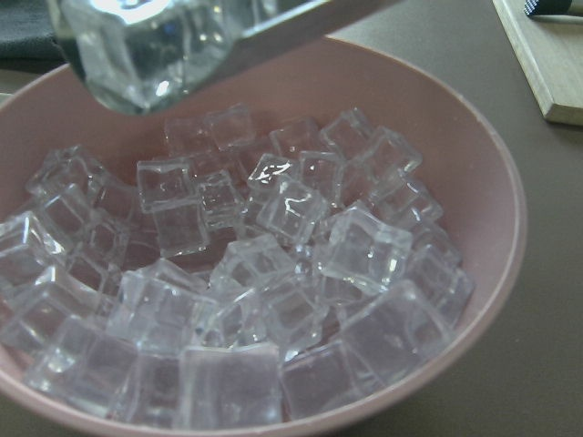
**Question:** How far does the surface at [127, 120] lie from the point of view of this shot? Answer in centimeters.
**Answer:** 21.0 cm.

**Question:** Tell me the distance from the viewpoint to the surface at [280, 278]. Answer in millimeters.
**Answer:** 159 mm.

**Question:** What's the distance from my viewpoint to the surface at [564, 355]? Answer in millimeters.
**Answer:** 211 mm.

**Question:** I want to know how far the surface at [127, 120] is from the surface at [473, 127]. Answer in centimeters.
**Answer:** 16.3 cm.

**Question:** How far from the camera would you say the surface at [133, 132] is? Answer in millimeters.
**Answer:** 214 mm.

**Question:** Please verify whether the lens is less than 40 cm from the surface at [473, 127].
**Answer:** Yes.

